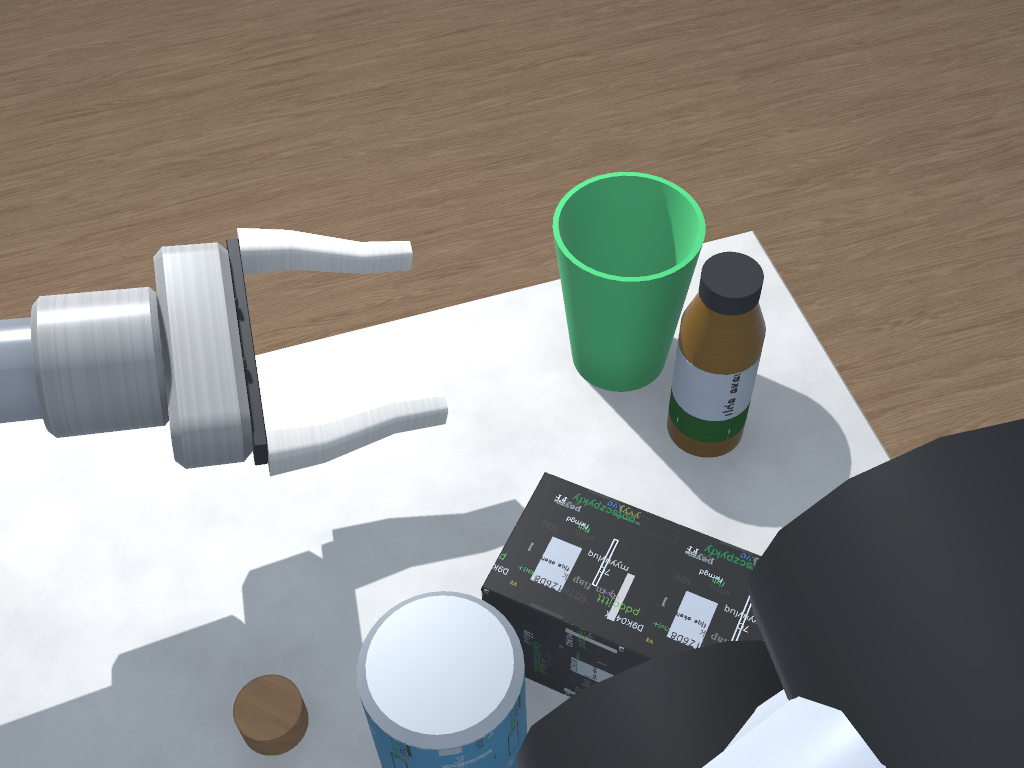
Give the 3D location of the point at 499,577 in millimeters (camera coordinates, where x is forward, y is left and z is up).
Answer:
(542, 6, -87)

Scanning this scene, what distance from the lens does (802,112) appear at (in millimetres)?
2047

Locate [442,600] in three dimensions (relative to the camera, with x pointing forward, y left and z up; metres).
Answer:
(0.488, 0.028, -0.087)

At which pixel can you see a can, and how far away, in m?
(444, 684), 0.466 m

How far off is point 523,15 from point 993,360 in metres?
1.054

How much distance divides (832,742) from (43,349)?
14.54 inches

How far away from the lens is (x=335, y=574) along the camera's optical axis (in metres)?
0.633

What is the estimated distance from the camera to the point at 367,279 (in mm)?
1841

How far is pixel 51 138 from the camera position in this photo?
6.730ft

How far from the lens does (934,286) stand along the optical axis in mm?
1806

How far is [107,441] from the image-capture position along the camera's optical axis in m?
0.688

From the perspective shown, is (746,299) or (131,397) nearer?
(131,397)

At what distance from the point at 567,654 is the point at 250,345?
20.3 cm

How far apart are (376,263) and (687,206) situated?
6.67 inches

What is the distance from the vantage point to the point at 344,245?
597mm

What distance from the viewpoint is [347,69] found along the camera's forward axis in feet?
7.031

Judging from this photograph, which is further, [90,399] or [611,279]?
[611,279]

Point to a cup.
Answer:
(625, 244)

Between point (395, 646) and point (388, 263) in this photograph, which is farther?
point (388, 263)
